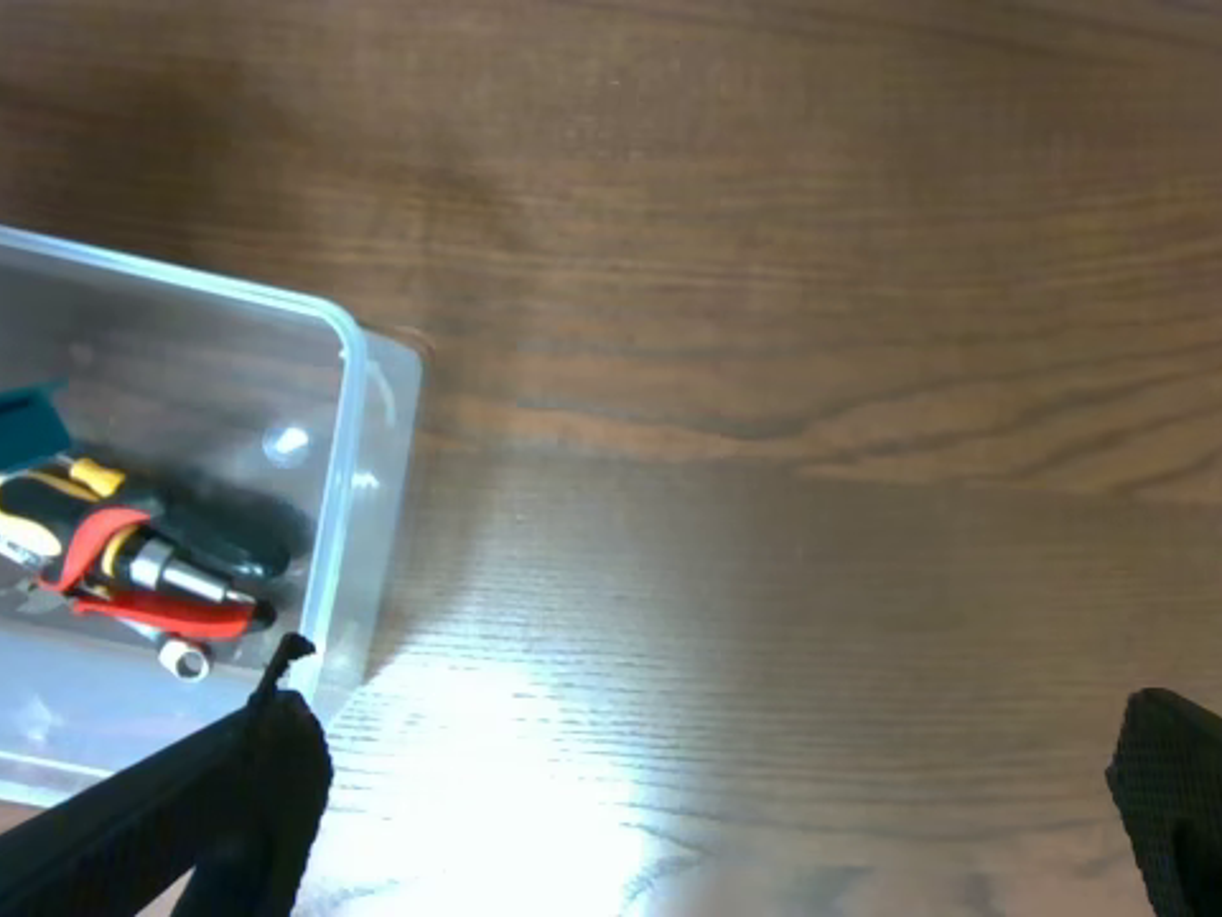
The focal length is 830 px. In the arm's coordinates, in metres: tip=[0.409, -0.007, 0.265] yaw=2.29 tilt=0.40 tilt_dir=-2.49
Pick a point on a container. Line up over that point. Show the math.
Container: pixel (238, 393)
Spot straight below the gripper: (697, 517)
Gap right in the image ~ -0.205 m
Gap up in the image ~ 0.054 m
Image right, in the arm's axes = (cos(yaw), sin(yaw)) = (cos(2.29), sin(2.29)) = (-0.659, 0.752)
Image up, in the arm's axes = (-sin(yaw), cos(yaw)) = (-0.752, -0.659)
Move = gap right * image right + gap up * image up = -0.205 * (-0.659, 0.752) + 0.054 * (-0.752, -0.659) = (0.094, -0.190) m
Goal = tip + move = (0.409, -0.007) + (0.094, -0.190) = (0.503, -0.197) m
Length of the move = sqrt(0.094**2 + (-0.190)**2) = 0.212 m
Lined up before the move (within 0.02 m)? 0.212 >= 0.02, so no
